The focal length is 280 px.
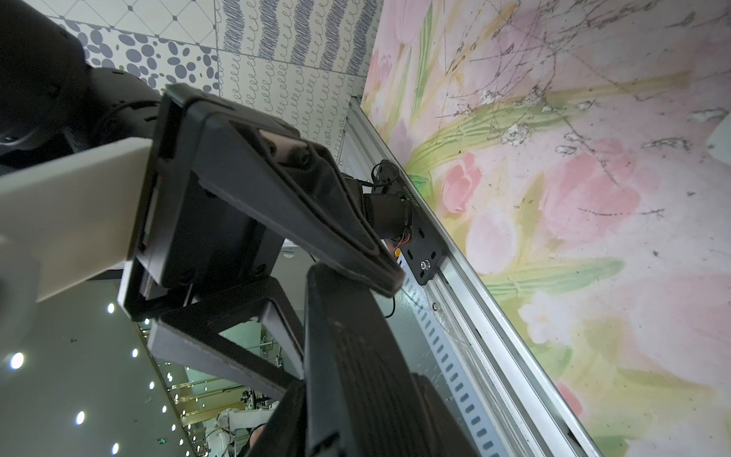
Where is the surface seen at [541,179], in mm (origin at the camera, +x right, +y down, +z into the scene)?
(148, -39, 244)

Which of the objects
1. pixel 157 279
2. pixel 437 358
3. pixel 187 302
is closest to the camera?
pixel 157 279

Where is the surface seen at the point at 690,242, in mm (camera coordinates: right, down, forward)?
(185, 8, 166)

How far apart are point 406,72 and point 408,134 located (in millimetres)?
86

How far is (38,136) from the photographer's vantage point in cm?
12.3

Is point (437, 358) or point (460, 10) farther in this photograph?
point (437, 358)

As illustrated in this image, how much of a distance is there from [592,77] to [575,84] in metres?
0.01

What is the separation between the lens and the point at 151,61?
0.45 m

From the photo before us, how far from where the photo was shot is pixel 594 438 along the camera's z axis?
0.21 m

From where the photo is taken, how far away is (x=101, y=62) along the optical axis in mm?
429

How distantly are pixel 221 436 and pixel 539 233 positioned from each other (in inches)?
36.99

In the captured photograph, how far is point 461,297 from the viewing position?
1.087 feet

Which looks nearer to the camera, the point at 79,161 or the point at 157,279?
the point at 79,161

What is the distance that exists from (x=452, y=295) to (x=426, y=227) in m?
0.09

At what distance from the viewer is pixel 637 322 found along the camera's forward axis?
0.620ft

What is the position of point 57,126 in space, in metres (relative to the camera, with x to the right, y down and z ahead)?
(-0.140, -0.043, 0.124)

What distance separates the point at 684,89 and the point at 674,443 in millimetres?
195

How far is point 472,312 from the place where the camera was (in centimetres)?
31.7

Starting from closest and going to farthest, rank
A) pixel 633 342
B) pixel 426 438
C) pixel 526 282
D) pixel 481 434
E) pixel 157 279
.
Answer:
pixel 426 438 → pixel 157 279 → pixel 633 342 → pixel 526 282 → pixel 481 434

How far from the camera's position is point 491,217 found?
29.2cm

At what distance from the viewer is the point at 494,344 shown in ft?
0.96

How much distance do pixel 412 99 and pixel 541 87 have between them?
196 millimetres

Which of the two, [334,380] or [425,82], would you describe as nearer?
[334,380]
